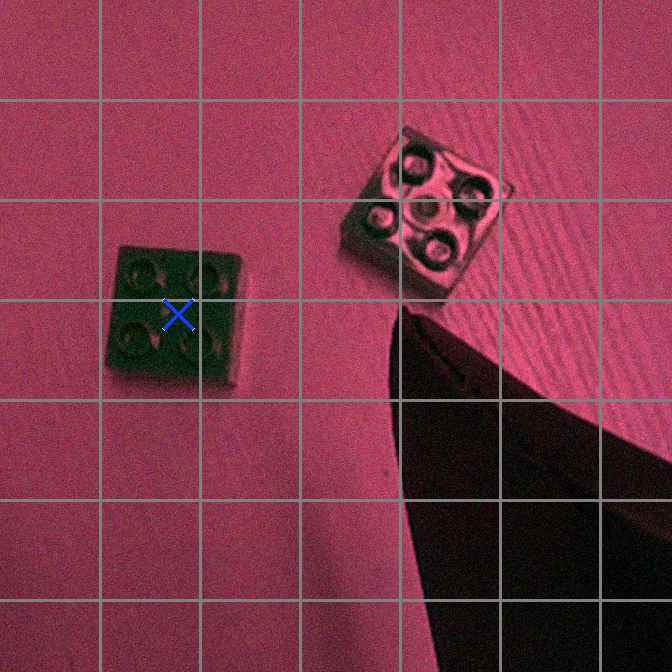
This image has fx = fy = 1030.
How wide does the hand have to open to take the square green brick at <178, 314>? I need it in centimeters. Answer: 3.3 cm
